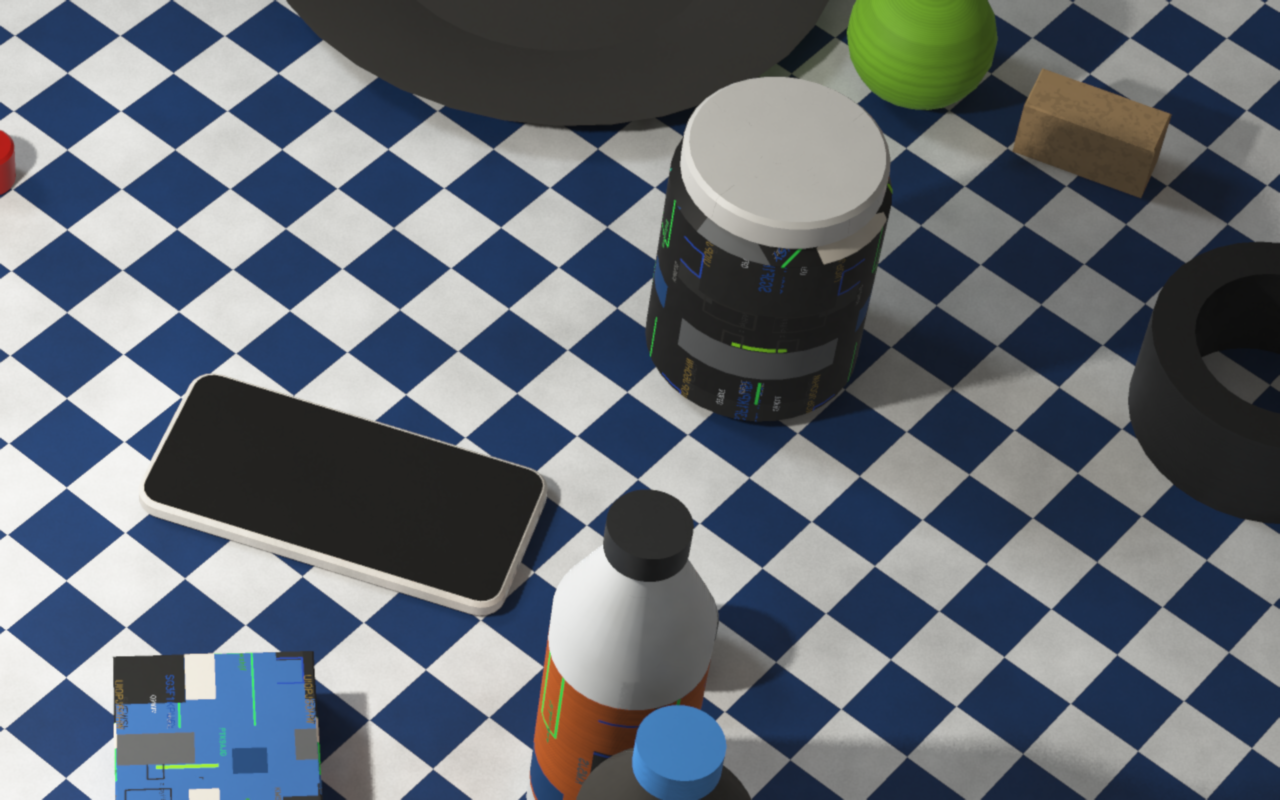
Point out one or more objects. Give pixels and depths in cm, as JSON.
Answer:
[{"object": "jar", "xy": [768, 248], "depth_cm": 142.2}, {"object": "box", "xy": [1091, 132], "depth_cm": 158.8}]

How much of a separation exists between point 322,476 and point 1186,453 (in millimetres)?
349

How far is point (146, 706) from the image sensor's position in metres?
1.350

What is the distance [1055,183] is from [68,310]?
1.420 ft

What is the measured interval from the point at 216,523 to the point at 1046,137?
16.34 inches

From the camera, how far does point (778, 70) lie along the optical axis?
5.359 feet

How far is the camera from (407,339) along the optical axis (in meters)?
1.513

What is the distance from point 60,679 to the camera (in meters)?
1.389

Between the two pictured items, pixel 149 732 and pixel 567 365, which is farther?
pixel 567 365

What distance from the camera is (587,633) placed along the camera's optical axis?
4.159 feet

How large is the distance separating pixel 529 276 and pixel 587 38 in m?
0.141

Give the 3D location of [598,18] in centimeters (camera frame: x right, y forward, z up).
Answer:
(-1.9, 163.7, 17.0)

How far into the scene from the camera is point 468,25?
1626mm

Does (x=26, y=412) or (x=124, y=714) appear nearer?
(x=124, y=714)

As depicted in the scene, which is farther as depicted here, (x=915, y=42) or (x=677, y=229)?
(x=915, y=42)

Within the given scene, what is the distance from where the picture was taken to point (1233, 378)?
1.544 meters

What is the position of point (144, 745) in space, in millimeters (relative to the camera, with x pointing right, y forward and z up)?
(-181, 1339, -126)

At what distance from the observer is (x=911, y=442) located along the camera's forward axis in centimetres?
150.5
